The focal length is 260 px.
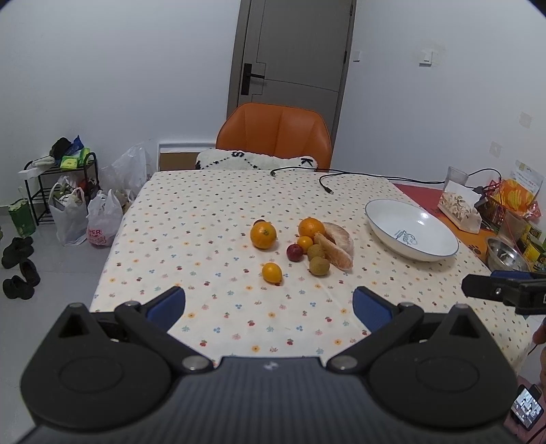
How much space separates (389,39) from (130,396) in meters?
1.849

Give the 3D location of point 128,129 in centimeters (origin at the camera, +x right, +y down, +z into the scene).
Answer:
(-102.8, -71.4, 152.8)

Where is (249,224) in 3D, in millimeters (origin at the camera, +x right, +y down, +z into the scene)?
(-36, -5, 435)

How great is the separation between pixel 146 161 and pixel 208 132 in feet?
1.642

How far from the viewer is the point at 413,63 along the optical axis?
1.036 metres

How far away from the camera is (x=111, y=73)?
1.266m

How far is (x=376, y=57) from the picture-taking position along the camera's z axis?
1.314 metres

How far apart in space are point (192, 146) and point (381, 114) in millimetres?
1325

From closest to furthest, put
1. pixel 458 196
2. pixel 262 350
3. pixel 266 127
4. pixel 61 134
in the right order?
pixel 262 350, pixel 458 196, pixel 266 127, pixel 61 134

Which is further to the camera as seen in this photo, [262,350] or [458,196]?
[458,196]

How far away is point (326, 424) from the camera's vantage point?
0.039m

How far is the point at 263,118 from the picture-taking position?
1024 mm

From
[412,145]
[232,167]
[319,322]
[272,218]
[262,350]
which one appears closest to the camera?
[262,350]

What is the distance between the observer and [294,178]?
667 mm

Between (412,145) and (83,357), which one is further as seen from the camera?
(412,145)

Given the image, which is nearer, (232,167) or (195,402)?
(195,402)

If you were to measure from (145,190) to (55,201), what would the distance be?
55.31 inches

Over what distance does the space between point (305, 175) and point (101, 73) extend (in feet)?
5.526

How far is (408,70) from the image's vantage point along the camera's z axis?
1.089 meters

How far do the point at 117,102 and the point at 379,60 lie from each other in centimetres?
182.8

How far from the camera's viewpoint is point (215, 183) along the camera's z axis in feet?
1.893

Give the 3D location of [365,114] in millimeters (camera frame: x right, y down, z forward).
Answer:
(662, -783, 1547)

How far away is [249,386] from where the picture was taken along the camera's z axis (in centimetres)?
5.1
